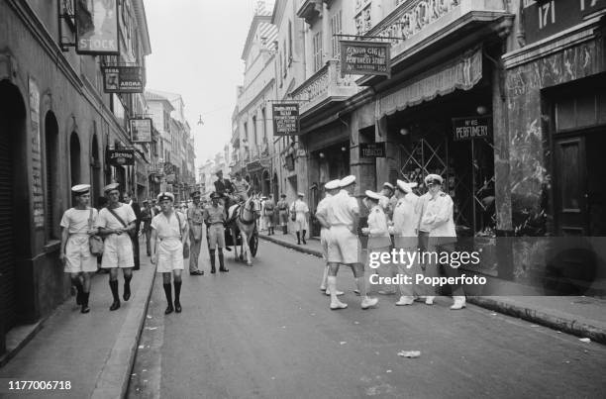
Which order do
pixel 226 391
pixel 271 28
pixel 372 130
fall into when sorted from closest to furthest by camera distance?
pixel 226 391
pixel 372 130
pixel 271 28

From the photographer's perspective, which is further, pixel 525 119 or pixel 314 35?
pixel 314 35

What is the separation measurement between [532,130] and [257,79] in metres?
31.0

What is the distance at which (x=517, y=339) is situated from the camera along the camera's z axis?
261 inches

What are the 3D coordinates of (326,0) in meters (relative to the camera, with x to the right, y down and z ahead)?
(0.80, -6.86, 19.98)

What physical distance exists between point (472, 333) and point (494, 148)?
16.2ft

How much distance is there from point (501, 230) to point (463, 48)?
369cm

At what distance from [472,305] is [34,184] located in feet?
21.5

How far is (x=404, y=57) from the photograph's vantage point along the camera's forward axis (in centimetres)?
1305

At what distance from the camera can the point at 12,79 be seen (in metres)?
6.82

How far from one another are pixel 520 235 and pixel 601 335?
398 cm

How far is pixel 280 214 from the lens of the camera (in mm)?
27641

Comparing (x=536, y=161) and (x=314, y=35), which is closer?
(x=536, y=161)

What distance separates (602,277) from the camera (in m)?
8.62

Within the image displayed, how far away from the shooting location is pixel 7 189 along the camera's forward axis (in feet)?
23.9

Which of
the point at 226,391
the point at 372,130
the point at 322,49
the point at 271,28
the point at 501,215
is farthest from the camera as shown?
the point at 271,28

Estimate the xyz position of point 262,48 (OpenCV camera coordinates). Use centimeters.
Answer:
(-271, -1025, 3925)

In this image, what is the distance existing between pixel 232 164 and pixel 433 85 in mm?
49161

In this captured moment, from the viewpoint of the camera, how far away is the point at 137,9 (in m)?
34.0

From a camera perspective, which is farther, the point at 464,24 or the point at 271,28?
the point at 271,28

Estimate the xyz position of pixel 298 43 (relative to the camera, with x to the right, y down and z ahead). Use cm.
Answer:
(-19, -684, 2534)

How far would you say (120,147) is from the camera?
21.3 m

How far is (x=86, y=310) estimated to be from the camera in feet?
27.8
